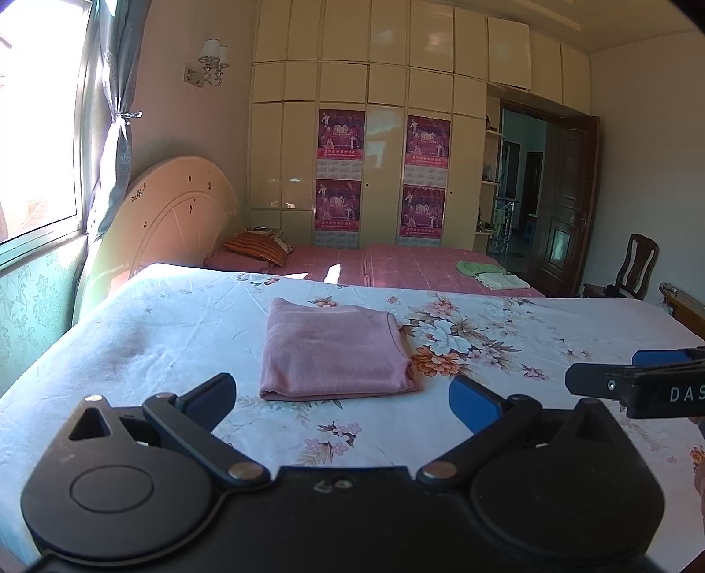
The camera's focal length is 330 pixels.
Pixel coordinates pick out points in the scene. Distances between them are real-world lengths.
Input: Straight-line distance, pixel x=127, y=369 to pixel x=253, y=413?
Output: Approximately 0.25 meters.
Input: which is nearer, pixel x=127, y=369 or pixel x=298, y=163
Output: Pretty sure it's pixel x=127, y=369.
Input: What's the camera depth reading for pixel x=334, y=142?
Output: Depth: 2.58 meters.
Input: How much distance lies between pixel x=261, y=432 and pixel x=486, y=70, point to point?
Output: Just about 3.24 meters.
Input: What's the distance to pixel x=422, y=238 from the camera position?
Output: It's about 2.94 meters away.
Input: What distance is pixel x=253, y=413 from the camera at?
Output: It's 0.44 meters away.
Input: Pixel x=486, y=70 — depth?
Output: 2.24 meters, roughly.
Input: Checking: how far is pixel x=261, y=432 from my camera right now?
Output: Approximately 0.41 meters.
